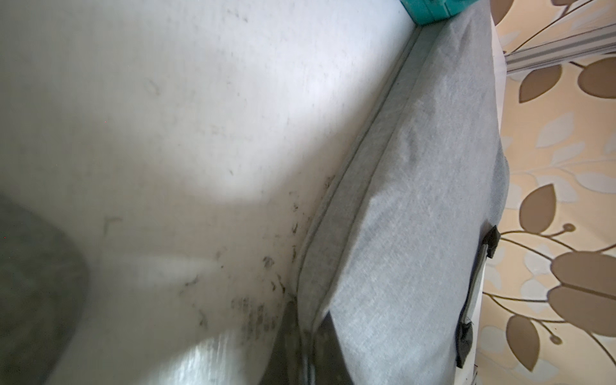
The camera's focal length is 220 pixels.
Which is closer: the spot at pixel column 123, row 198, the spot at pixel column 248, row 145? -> The spot at pixel column 123, row 198.
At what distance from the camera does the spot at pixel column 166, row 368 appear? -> 80 mm.
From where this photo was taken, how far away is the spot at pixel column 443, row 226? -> 156 mm.
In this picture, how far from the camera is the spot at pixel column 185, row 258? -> 81 mm.
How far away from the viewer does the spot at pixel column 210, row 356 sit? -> 91 mm.
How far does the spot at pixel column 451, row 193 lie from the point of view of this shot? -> 160 mm.
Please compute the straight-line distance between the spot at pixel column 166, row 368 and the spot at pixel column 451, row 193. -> 188 mm.
